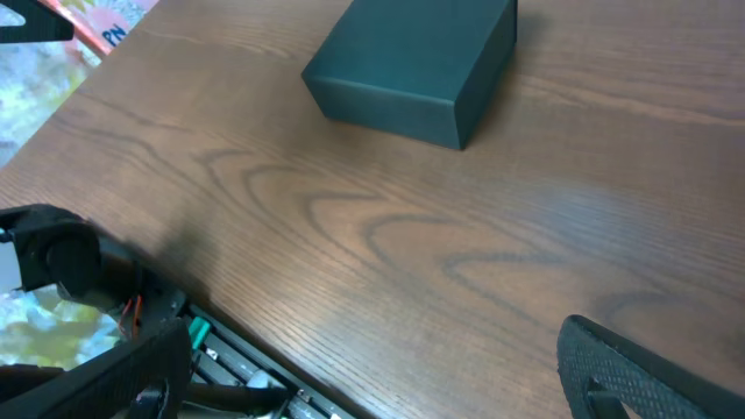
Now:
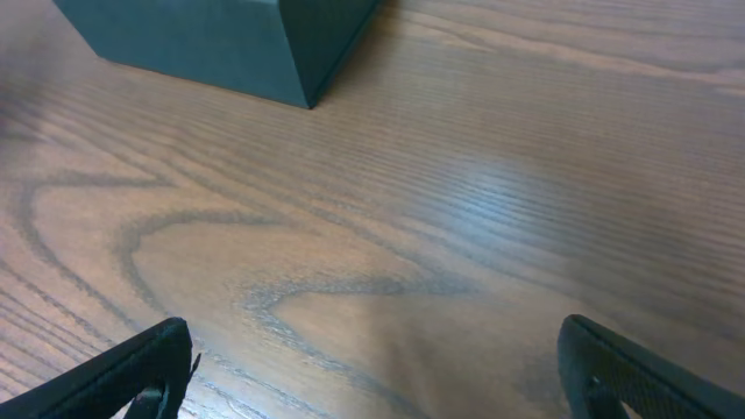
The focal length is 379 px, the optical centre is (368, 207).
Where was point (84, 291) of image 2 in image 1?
[350, 255]
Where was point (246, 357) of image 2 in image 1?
[439, 290]
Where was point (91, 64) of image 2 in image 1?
[320, 121]
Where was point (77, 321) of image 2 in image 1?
[350, 270]
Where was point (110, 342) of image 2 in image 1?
[370, 281]
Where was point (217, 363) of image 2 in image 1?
[426, 293]
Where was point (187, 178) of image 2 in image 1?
[393, 195]
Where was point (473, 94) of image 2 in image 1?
[568, 140]
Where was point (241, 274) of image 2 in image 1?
[432, 248]
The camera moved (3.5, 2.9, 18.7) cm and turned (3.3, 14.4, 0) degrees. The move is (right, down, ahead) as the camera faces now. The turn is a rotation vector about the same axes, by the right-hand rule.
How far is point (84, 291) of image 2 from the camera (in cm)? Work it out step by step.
In image 1: (350, 255)
Lens distortion: small
Without the rotation = (350, 255) rotated by (-3.3, -14.4, 0) degrees = (251, 280)
Parallax in x = 251 − 84 = 167 px
Pixels from centre = 251 − 368 = -117 px
Depth = (focal length × move right − pixels from centre × move ahead) / parallax = (379 × 3.5 − (-117) × 18.7) / 167 = (1326.5 − (-2187.9)) / 167 = 3514.4 / 167 = 21.0 cm
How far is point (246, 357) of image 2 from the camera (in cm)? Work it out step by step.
In image 1: (439, 290)
Lens distortion: small
Without the rotation = (439, 290) rotated by (-3.3, -14.4, 0) degrees = (343, 312)
Parallax in x = 343 − 246 = 97 px
Pixels from centre = 343 − 368 = -25 px
Depth = (focal length × move right − pixels from centre × move ahead) / parallax = (379 × 3.5 − (-25) × 18.7) / 97 = (1326.5 − (-467.5)) / 97 = 1794 / 97 = 18.5 cm
